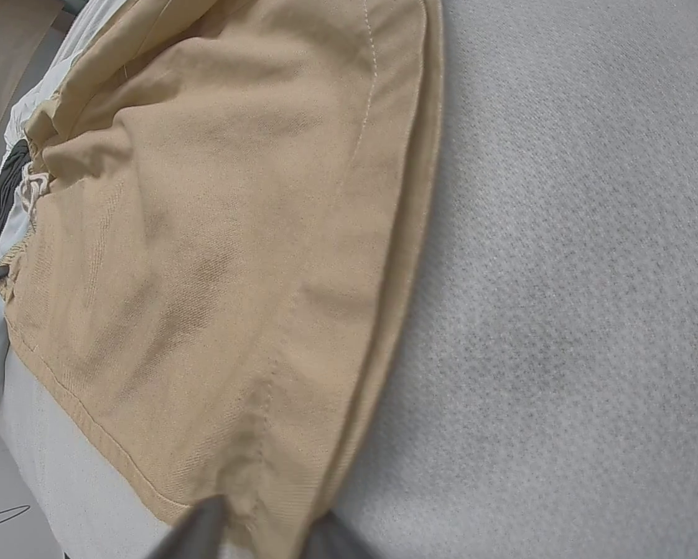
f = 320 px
viewer distance to the spot at (315, 47): 11 cm
estimated depth of the spot at (424, 99): 8 cm
estimated depth of the spot at (46, 468): 15 cm
